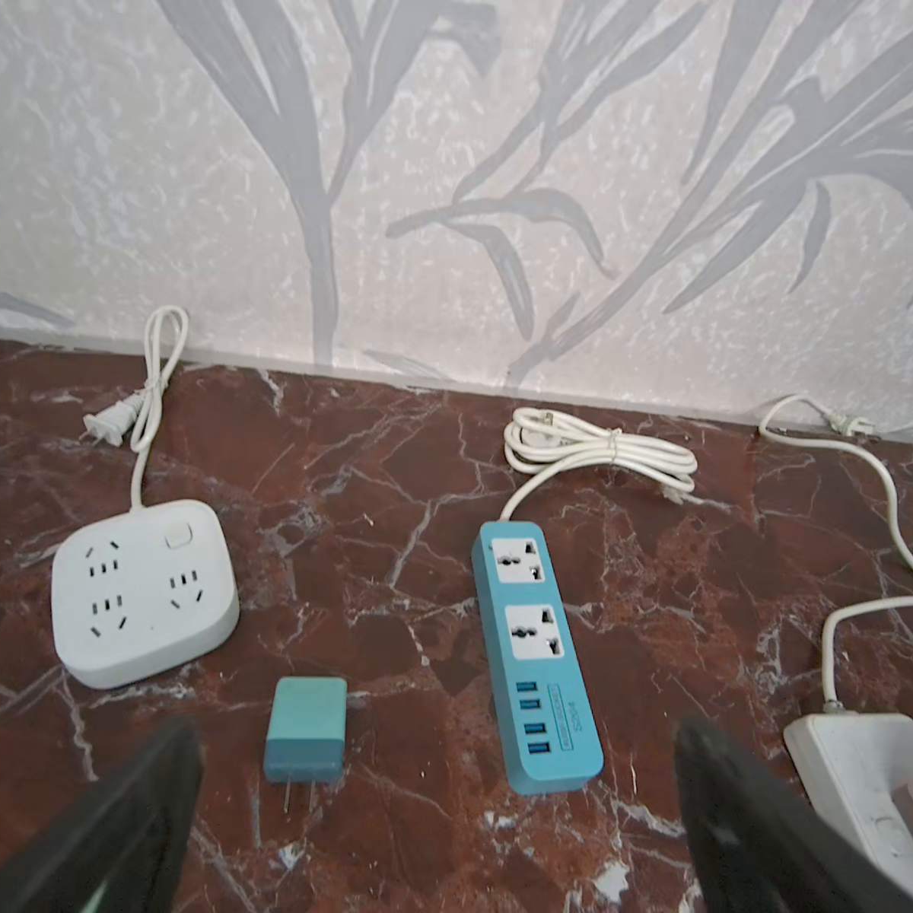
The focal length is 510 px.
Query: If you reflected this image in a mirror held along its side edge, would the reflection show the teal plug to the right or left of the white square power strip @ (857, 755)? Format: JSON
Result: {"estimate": "right"}
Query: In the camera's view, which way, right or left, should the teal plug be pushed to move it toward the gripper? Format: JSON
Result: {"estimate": "right"}
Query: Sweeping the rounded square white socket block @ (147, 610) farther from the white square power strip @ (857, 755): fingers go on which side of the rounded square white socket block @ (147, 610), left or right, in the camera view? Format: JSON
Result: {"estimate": "right"}
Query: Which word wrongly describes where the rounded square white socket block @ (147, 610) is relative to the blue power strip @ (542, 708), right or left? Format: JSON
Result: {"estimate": "right"}
